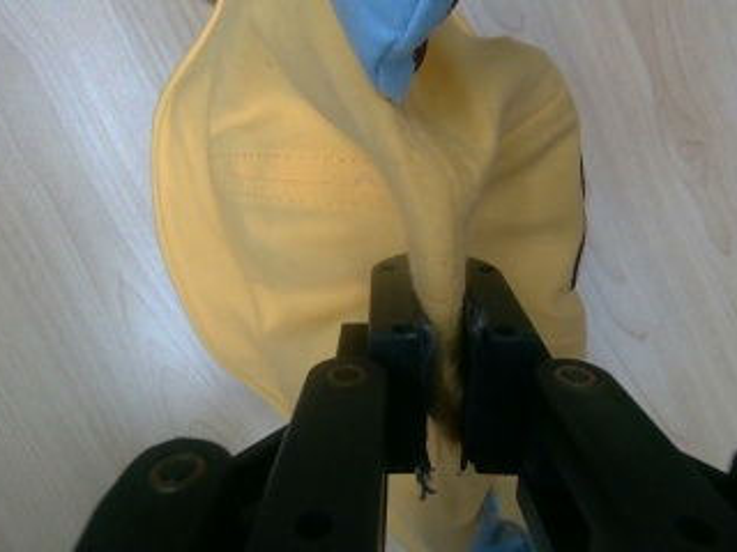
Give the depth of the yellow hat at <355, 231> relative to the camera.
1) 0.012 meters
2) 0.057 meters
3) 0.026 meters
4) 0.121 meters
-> 4)
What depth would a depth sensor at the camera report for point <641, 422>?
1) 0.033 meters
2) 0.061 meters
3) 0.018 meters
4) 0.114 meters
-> 2)
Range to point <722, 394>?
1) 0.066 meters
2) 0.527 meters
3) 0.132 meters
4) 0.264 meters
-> 4)
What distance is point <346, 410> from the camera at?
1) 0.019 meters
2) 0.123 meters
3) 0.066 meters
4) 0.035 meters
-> 3)
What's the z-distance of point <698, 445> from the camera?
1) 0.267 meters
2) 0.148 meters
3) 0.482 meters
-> 1)
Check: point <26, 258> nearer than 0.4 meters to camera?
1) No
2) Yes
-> 2)
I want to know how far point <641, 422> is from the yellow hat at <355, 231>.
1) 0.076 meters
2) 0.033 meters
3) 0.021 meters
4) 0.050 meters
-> 1)
